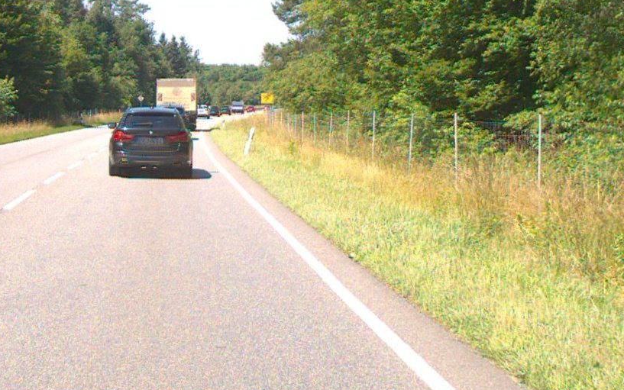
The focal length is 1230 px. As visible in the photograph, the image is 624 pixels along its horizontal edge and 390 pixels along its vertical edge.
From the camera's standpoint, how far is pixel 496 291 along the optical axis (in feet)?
32.2

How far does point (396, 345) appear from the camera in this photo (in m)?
8.26

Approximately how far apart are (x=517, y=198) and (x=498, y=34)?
73.2 feet

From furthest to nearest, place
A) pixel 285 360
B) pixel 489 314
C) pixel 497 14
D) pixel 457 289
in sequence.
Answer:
1. pixel 497 14
2. pixel 457 289
3. pixel 489 314
4. pixel 285 360

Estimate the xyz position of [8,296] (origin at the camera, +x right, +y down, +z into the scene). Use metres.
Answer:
(-2.44, 0.79, 9.83)

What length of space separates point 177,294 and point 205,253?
9.61 ft

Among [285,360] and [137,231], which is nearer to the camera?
[285,360]

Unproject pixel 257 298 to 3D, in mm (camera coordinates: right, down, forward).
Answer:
(-450, 798, 10168)

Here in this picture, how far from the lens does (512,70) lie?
42.9 metres

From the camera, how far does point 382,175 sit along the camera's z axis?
24.5 meters

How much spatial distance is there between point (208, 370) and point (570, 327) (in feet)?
7.65

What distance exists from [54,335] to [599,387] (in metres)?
3.55

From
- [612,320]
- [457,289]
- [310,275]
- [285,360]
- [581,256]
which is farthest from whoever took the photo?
[581,256]

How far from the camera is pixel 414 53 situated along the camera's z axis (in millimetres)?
38054

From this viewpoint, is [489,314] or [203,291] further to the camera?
[203,291]

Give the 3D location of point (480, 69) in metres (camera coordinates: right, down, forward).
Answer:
(5.26, -3.77, 39.56)

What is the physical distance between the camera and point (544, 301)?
9.13 meters

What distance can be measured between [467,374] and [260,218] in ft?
32.9

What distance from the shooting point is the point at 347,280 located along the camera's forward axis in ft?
37.1

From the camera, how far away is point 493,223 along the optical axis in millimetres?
15826

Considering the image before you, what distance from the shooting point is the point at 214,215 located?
1773cm

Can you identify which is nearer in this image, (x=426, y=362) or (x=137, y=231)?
(x=426, y=362)

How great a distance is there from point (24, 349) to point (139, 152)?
18097mm
